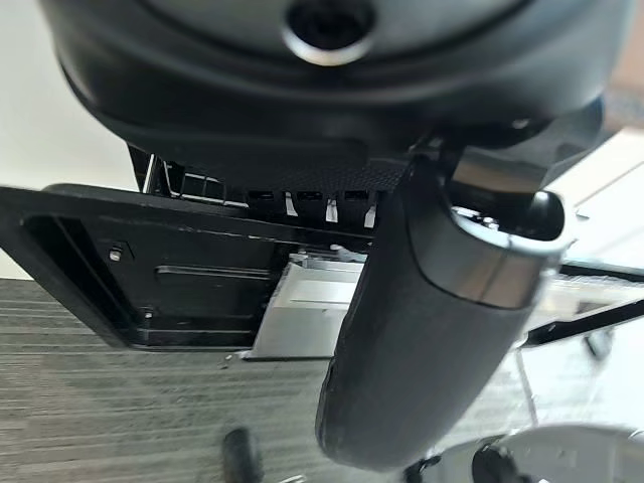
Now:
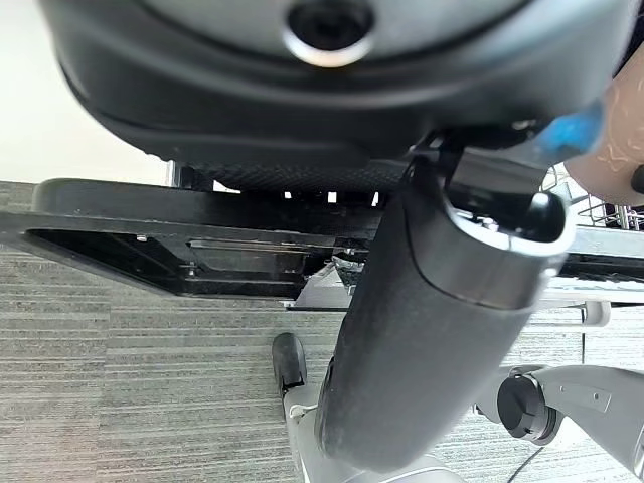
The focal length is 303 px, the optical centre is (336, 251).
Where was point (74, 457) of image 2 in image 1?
out of view
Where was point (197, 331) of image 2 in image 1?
[133, 436]
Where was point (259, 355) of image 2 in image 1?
[206, 460]
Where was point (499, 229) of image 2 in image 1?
on the gripper
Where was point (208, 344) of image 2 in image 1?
[145, 451]
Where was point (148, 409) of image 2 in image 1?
out of view
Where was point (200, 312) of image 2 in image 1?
[139, 411]
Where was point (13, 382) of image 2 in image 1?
out of view
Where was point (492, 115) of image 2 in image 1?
on the gripper
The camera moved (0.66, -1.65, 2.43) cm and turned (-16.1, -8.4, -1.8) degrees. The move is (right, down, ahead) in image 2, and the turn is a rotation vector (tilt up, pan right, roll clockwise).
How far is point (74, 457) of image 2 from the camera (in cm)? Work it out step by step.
Same point in image 1: out of view, so can't triangulate
Depth ≈ 56.0 cm
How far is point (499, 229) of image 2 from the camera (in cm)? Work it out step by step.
Same point in image 1: it moves with the camera, so can't triangulate
Depth ≈ 5.8 cm
